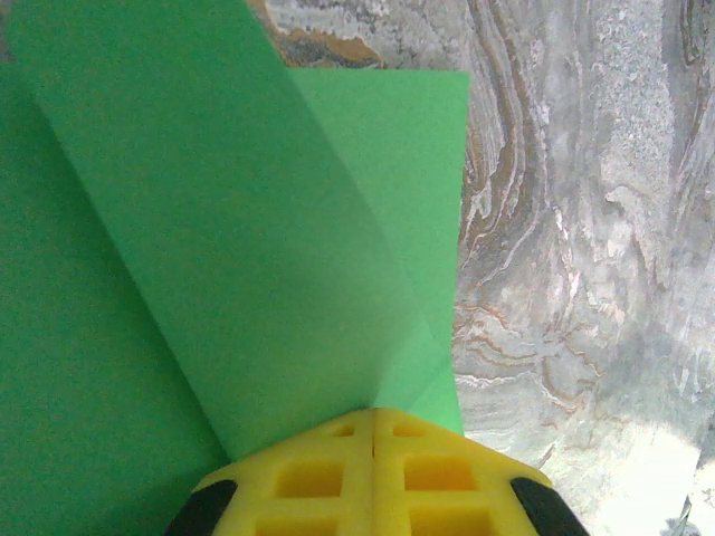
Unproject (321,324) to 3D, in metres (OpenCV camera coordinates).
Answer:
(-0.007, 0.010, 0.076)

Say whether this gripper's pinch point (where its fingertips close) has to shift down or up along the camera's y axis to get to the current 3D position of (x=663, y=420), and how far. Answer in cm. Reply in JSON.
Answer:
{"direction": "down", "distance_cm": 7.4}

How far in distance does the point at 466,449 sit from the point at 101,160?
67 mm

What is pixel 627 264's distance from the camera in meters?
0.18

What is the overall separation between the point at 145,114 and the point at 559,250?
122 mm

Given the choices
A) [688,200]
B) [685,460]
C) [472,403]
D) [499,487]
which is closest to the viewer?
[499,487]

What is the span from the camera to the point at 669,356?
27.8 cm

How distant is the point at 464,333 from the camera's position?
0.11 m

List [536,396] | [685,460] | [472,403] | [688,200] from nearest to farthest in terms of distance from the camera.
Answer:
1. [472,403]
2. [536,396]
3. [688,200]
4. [685,460]

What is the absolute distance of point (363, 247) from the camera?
7.9 centimetres

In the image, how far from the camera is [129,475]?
0.200 ft

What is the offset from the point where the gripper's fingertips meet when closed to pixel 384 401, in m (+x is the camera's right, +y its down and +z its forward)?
(0.003, -0.007, 0.001)

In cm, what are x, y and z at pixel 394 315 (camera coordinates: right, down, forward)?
(0.6, 0.9, 8.8)

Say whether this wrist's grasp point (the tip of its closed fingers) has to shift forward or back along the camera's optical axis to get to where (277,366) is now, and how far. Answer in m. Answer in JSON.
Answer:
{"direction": "back", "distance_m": 0.021}

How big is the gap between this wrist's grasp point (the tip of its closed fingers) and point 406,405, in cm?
1.1

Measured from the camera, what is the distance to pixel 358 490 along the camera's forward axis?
0.200 feet

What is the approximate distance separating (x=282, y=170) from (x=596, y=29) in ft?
0.35

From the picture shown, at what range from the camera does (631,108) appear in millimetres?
149

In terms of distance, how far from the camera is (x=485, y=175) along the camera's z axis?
102mm

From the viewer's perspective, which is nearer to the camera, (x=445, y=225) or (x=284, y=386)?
(x=284, y=386)

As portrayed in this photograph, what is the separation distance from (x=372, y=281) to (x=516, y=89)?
0.06 m

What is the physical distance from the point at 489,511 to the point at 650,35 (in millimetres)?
163

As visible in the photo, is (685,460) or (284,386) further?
(685,460)

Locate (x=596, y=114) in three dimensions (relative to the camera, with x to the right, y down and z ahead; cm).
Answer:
(7.1, -4.7, 13.2)

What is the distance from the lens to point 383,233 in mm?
82

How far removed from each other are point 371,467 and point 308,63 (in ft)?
0.20

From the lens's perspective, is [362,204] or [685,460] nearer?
[362,204]
